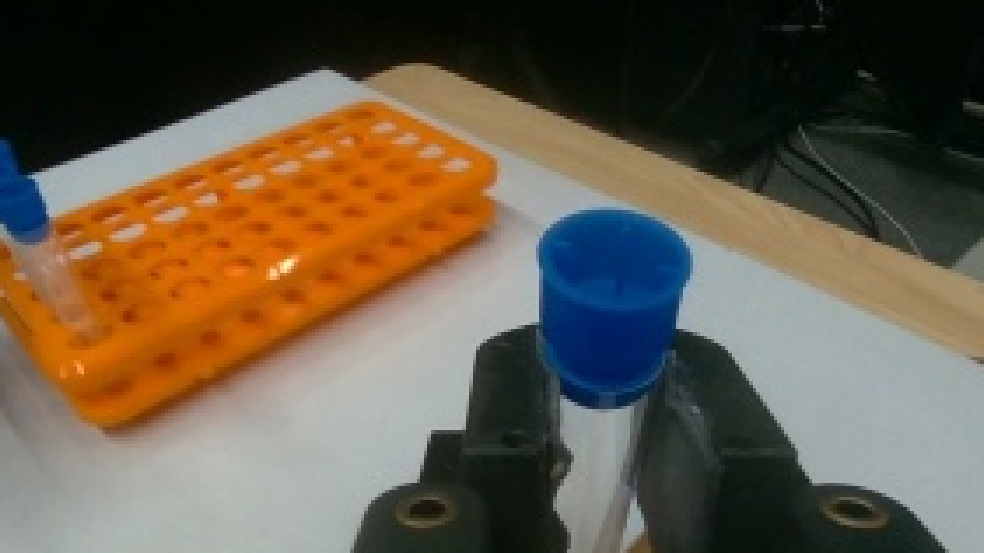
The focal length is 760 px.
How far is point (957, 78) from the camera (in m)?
1.459
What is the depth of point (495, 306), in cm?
40.0
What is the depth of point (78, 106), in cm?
102.3
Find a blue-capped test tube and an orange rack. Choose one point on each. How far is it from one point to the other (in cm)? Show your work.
Blue-capped test tube: pixel (5, 187), depth ≈ 26.5 cm
Orange rack: pixel (225, 253), depth ≈ 35.9 cm
Gap in the image plane ≈ 4.3 cm
Depth gap = 35.9 - 26.5 = 9.4 cm
Distance = sqrt(gap in the image plane^2 + depth gap^2) = sqrt(4.3^2 + 9.4^2) = 10.3 cm
